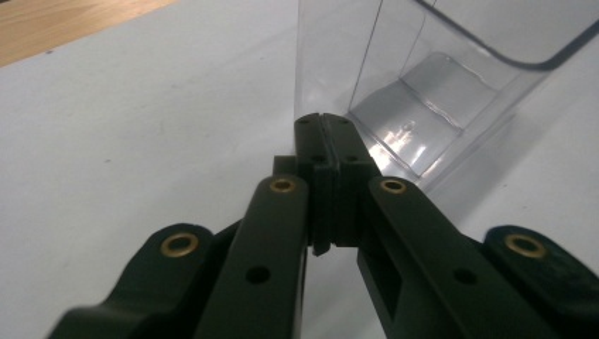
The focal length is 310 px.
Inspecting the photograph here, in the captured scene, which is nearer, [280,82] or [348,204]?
[348,204]

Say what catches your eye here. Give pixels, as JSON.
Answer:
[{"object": "clear box", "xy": [440, 78]}]

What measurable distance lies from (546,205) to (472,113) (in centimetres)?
6.3

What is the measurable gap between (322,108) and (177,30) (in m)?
0.109

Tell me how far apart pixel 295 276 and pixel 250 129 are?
0.117 m

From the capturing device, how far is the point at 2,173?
0.143 metres

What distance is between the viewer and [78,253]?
128 mm

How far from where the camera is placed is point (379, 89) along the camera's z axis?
0.186 m

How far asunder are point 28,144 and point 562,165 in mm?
273

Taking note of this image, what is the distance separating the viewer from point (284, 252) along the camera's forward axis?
0.197 ft

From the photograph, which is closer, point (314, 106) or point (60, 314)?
point (60, 314)

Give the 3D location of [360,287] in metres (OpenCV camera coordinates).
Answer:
(0.025, 0.049, 0.127)

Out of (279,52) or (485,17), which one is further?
(485,17)

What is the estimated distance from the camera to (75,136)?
0.155 metres

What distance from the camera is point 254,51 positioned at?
190 millimetres

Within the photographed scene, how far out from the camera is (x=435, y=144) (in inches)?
6.57

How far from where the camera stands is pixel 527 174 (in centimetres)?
15.6

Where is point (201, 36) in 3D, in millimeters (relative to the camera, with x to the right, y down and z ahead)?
(-63, -85, 194)
